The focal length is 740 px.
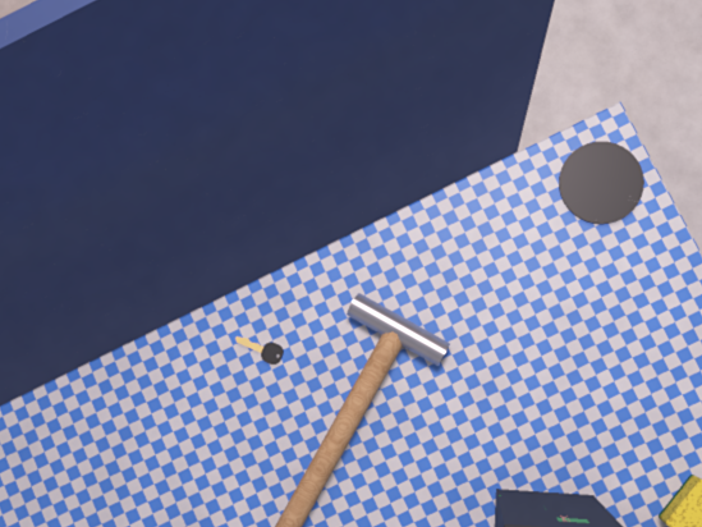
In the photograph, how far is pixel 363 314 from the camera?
0.765 metres

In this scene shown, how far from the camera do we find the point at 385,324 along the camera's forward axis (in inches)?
29.93

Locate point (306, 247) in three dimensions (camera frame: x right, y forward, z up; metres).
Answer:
(-0.088, 1.474, 0.031)

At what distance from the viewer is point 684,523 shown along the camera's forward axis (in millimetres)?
682

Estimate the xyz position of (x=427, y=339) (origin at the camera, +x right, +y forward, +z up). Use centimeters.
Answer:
(7.9, 75.3, -7.8)

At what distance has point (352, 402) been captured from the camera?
75.7cm

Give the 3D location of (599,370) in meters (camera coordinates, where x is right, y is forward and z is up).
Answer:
(0.257, 0.746, -0.111)

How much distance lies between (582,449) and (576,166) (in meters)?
0.297

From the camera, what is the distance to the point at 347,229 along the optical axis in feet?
4.868

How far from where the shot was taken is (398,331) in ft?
2.484

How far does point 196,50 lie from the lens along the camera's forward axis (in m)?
0.651

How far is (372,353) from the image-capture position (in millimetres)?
765

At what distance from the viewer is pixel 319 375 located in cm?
79.1
